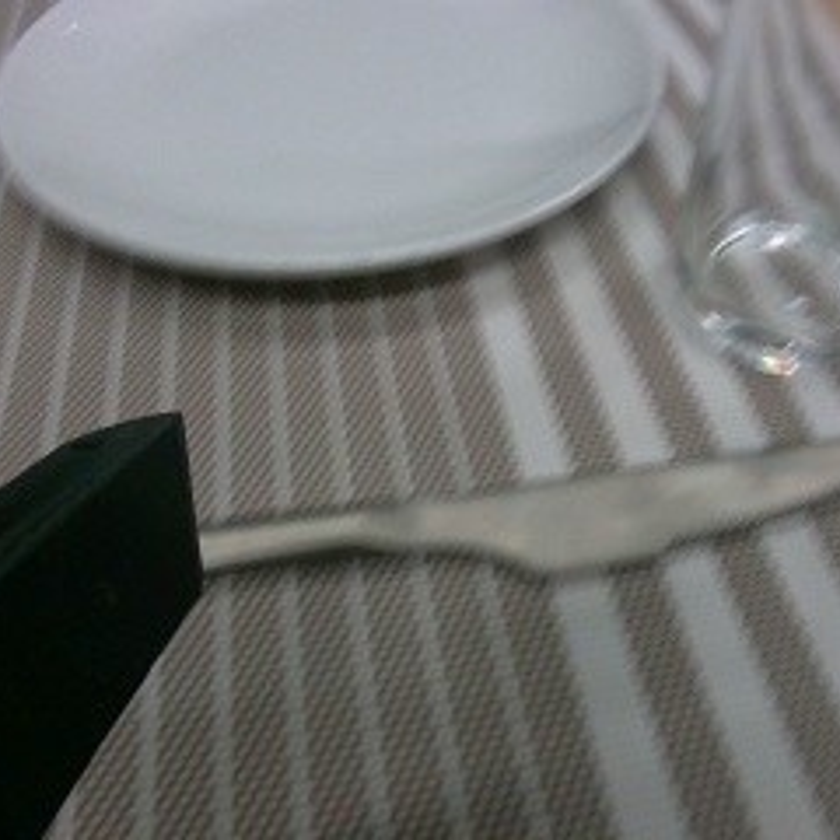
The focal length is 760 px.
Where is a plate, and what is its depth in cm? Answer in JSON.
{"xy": [281, 138], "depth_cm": 23.7}
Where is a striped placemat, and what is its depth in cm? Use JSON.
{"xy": [747, 691], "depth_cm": 13.8}
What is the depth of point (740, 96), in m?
0.150
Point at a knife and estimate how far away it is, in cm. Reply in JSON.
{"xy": [575, 526], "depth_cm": 15.3}
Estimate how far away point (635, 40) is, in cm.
24.9
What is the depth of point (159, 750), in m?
0.131
